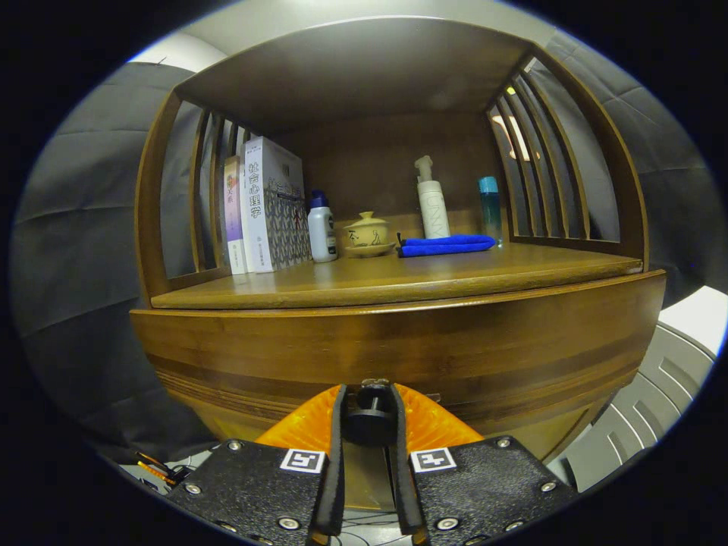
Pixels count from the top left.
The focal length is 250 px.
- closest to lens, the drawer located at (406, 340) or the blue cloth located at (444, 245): The drawer.
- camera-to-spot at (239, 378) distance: 0.175 m.
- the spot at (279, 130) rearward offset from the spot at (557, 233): 0.182 m.
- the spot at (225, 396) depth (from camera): 0.182 m.
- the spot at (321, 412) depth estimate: 0.104 m.
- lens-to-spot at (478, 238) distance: 0.332 m.
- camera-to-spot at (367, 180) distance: 0.499 m.
